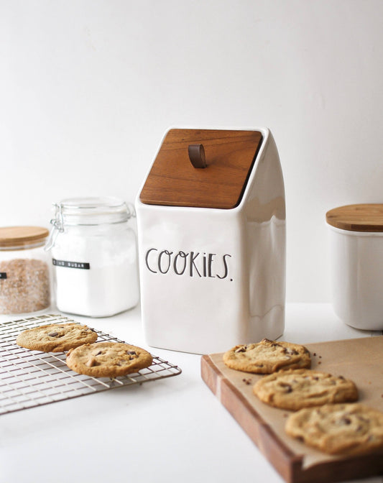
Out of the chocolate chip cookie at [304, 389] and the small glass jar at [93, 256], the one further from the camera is the small glass jar.
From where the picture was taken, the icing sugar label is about 105.5 cm away.
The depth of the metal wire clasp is 106.6 cm.
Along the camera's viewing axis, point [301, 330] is 101.7 cm out.
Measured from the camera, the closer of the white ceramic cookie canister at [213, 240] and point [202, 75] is the white ceramic cookie canister at [213, 240].
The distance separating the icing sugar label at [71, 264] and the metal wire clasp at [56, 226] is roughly 5.2 cm.
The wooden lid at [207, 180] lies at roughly 91.0 cm from the camera.
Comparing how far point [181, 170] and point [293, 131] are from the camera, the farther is point [293, 131].
